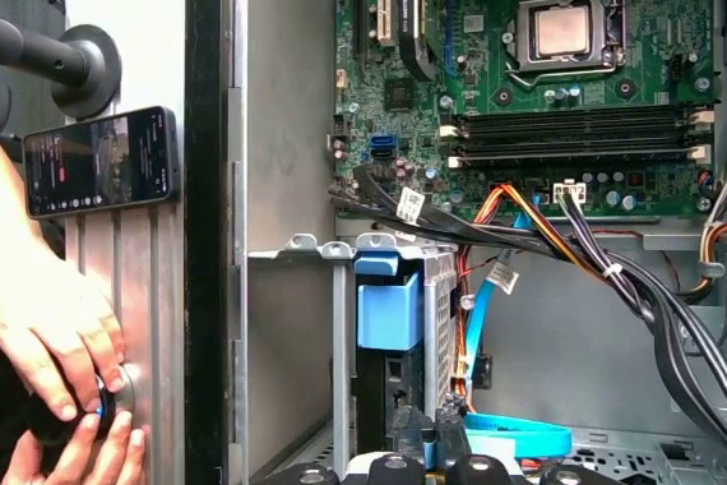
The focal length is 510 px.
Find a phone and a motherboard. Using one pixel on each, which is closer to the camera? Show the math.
Phone: at (114, 161), depth ≈ 42.7 cm
Motherboard: at (531, 52), depth ≈ 32.7 cm
Depths: 32.7 < 42.7
Closer: motherboard
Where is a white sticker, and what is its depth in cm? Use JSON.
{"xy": [503, 276], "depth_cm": 29.8}
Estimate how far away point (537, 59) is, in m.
0.326
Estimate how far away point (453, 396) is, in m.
0.265
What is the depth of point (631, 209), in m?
0.313
